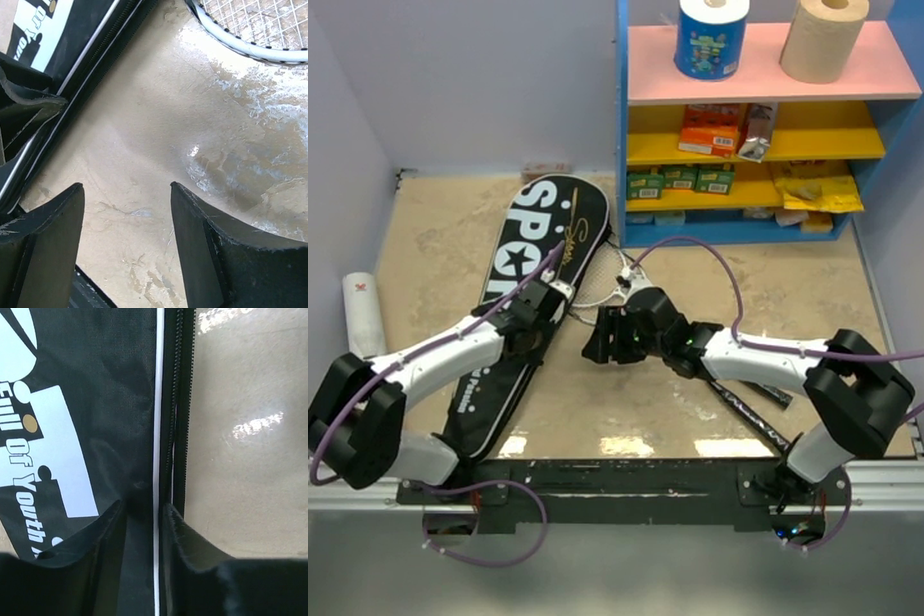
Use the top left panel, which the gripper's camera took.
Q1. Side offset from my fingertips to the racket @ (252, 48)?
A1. right by 83 millimeters

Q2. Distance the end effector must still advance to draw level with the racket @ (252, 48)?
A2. 80 millimeters

